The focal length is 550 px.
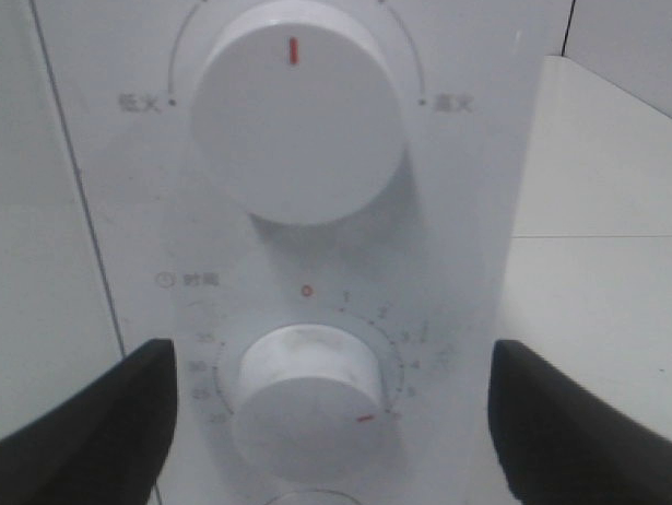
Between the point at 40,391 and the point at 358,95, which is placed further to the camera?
the point at 40,391

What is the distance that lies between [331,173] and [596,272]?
34.9cm

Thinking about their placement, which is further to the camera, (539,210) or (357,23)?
(539,210)

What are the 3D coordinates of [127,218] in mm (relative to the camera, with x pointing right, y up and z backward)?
(-45, 7, -118)

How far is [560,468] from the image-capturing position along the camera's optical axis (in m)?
0.09

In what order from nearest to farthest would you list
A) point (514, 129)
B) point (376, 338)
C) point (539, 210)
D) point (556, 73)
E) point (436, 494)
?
point (514, 129) → point (376, 338) → point (436, 494) → point (539, 210) → point (556, 73)

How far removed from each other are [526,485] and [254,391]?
0.06m

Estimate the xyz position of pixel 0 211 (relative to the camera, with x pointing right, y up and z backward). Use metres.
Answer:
(-0.071, 0.009, -0.117)

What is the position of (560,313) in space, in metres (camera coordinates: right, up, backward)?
(0.141, -0.038, -0.348)

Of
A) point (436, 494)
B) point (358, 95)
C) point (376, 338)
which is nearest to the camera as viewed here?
point (358, 95)

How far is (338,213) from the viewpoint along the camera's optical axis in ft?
0.33

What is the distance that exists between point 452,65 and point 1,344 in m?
0.12

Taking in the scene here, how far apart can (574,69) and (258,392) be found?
0.95 metres

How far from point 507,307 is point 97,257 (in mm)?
284

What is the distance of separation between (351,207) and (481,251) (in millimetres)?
41

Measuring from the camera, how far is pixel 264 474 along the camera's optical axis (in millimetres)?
163

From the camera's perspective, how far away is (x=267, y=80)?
0.09m

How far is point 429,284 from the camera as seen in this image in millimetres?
129

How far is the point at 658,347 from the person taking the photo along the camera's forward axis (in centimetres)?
32.3

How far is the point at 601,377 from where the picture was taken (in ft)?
0.99

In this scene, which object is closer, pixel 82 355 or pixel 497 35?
pixel 497 35

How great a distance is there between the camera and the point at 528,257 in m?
0.41

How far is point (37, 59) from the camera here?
0.329 ft
